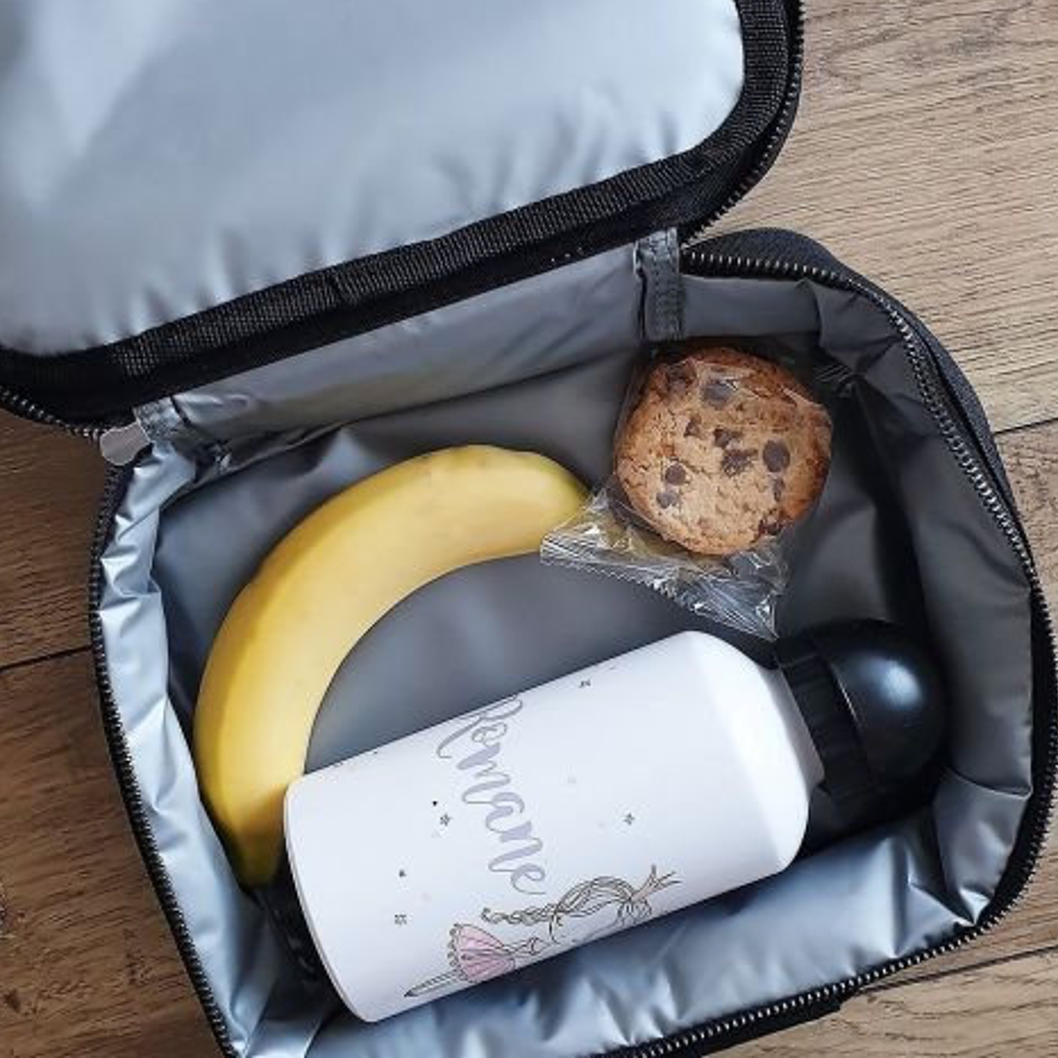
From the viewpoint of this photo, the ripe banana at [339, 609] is 29.3 in away.
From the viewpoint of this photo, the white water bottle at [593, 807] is 27.9 in away.
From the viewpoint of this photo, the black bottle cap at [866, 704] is 27.7 in away.
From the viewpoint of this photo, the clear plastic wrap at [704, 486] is 28.9 in away.
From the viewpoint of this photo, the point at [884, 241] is 30.1 in away.
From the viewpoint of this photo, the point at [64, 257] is 26.3 in away.
